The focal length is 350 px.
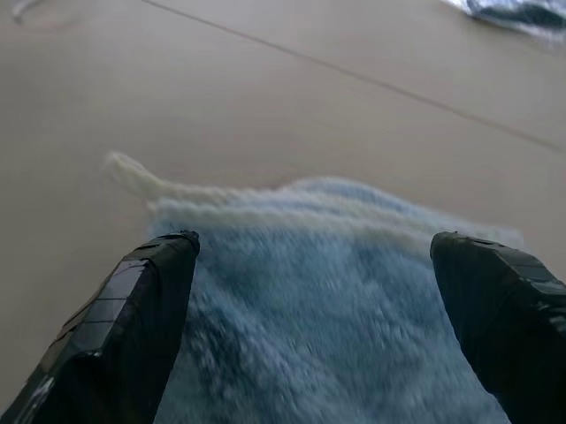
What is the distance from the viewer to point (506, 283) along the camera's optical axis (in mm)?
69

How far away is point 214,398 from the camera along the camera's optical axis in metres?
0.092

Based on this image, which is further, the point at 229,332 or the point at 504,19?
the point at 504,19

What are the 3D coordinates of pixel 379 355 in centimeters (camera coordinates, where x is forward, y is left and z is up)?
(10.9, -3.1, -4.5)

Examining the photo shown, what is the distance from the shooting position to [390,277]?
12.5 cm

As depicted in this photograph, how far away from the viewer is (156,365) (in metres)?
0.069

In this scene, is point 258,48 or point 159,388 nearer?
point 159,388

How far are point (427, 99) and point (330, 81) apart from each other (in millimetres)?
73

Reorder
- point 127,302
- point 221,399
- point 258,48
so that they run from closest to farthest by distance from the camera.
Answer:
point 127,302 → point 221,399 → point 258,48

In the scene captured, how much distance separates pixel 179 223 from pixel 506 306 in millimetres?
101

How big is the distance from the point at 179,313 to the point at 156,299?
15 mm

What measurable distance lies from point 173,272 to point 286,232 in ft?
0.193

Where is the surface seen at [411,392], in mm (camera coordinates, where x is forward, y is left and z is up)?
(104, -40, -54)

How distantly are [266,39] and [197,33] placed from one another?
0.173ft

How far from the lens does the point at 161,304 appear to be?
0.072 m

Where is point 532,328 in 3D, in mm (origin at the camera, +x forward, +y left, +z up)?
(61, -45, -20)

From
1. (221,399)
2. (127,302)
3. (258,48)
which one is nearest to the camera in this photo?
(127,302)

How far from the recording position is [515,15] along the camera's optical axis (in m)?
0.327

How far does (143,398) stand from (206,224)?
0.071 metres

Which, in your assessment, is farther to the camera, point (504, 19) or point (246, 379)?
point (504, 19)

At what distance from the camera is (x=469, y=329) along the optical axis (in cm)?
8.1

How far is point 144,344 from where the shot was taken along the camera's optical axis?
64mm

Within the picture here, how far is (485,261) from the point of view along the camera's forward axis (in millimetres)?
77
